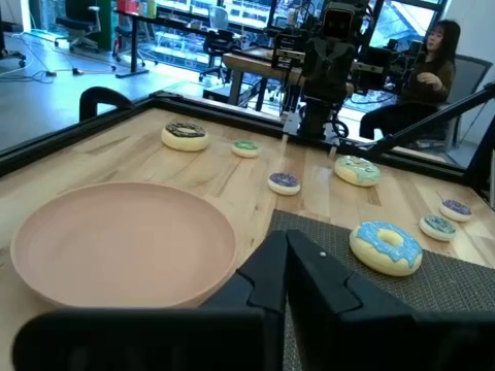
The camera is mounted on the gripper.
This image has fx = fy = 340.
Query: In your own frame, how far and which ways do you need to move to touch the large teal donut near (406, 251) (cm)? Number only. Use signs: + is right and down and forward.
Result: (+15.5, +13.6, +22.8)
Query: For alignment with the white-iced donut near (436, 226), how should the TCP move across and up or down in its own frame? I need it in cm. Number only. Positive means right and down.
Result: (+24.7, +15.8)
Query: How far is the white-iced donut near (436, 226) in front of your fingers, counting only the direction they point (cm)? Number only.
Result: 33.6
